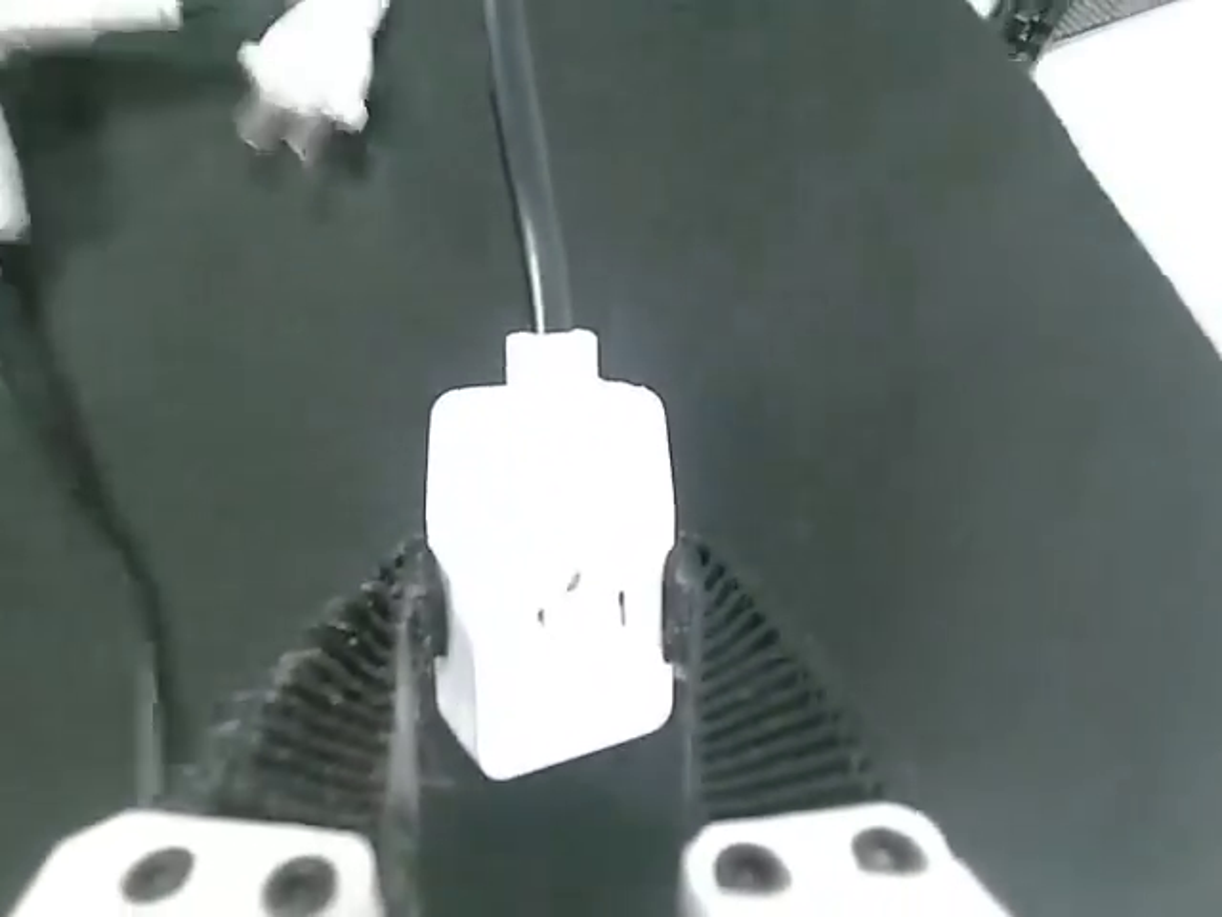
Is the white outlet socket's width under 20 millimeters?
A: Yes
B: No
B
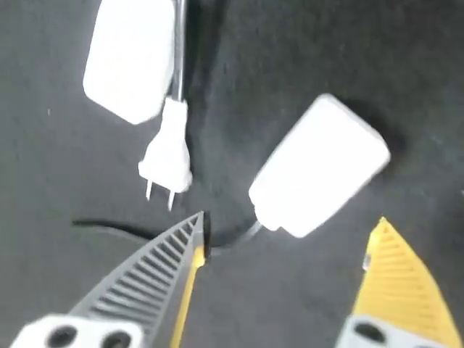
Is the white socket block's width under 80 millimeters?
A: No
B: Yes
B
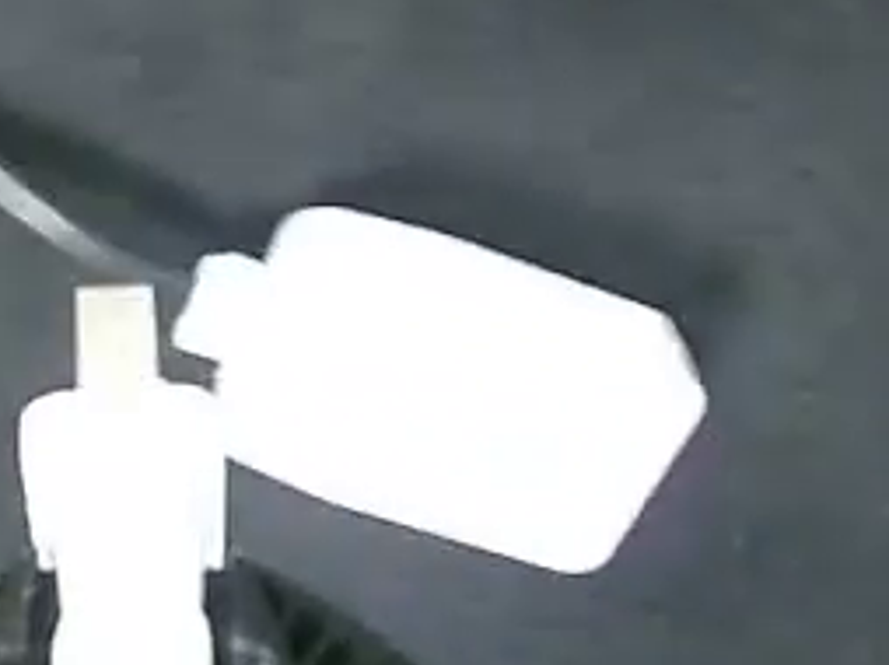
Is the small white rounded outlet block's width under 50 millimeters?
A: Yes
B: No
A
